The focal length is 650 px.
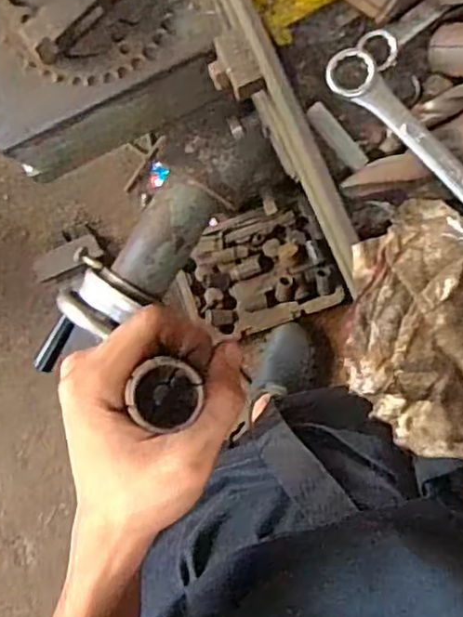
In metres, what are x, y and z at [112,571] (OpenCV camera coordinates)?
(-0.056, 0.125, 0.296)

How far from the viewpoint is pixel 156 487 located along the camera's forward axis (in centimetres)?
27.2

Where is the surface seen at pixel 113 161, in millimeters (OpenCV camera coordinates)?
(-249, -309, 1408)

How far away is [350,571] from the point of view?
0.345 meters

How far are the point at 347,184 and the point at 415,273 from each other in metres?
0.079

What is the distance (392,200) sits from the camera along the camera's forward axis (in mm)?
471

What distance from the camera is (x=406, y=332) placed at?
0.441 meters

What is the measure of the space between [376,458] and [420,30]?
306 millimetres

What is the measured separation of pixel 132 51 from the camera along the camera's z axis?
0.547 metres

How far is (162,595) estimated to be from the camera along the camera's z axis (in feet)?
1.403

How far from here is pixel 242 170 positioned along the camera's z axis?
0.720m

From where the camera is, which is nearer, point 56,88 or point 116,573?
point 116,573

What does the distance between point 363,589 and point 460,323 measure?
0.624 ft

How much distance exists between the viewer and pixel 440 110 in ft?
1.456

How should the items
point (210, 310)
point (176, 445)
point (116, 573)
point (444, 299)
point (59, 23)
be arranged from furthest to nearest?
point (210, 310) → point (59, 23) → point (444, 299) → point (116, 573) → point (176, 445)

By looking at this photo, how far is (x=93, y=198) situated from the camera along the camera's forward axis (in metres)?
1.440

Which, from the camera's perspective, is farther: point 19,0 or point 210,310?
point 210,310

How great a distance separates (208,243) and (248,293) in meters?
0.130

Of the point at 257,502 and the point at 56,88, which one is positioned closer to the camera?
the point at 257,502

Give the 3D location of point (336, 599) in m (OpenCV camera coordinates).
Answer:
(0.056, 0.157, 0.334)

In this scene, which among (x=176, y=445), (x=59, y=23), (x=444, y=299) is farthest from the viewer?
(x=59, y=23)

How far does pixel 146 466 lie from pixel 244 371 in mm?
1120

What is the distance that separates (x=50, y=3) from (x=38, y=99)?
0.236ft
